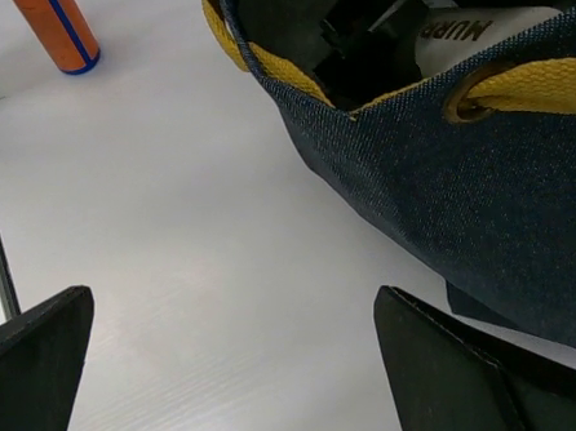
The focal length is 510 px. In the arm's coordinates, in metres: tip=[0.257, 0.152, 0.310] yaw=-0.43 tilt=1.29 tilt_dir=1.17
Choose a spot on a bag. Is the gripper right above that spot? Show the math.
Bag: at (500, 168)
Spot straight below the gripper: (275, 402)
Gap right in the image ~ 0.104 m
Gap up in the image ~ 0.061 m
Image right, in the arm's axes = (cos(yaw), sin(yaw)) = (cos(-0.43), sin(-0.43)) = (0.909, -0.417)
Image up, in the arm's axes = (-sin(yaw), cos(yaw)) = (0.417, 0.909)
Move = gap right * image right + gap up * image up = 0.104 * (0.909, -0.417) + 0.061 * (0.417, 0.909) = (0.120, 0.012) m
New position = tip + move = (0.257, 0.152) + (0.120, 0.012) = (0.377, 0.164) m
Length of the move = sqrt(0.120**2 + 0.012**2) = 0.121 m
Lined up (within 0.02 m)? 0.121 >= 0.02, so no
